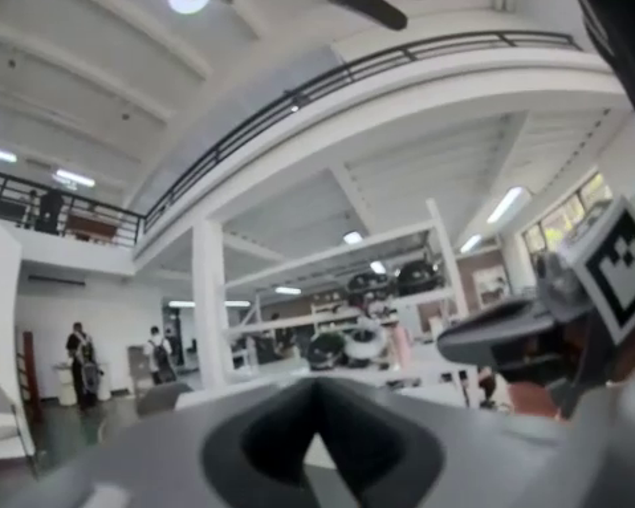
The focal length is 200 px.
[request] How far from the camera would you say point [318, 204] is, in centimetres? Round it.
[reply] about 269 cm
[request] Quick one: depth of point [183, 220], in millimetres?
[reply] about 2209 mm
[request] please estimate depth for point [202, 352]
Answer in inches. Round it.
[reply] about 63 in
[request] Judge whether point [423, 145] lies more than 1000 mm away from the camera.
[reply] yes
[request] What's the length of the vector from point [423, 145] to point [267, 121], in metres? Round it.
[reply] about 1.84 m
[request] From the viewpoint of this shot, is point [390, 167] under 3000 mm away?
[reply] yes
